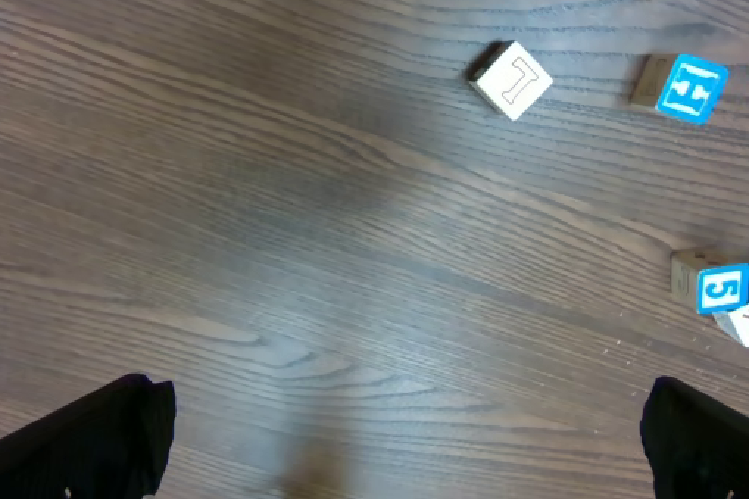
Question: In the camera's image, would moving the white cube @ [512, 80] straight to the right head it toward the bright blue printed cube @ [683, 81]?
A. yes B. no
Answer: A.

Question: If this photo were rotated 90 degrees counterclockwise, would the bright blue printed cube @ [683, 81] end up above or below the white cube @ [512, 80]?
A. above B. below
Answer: A.

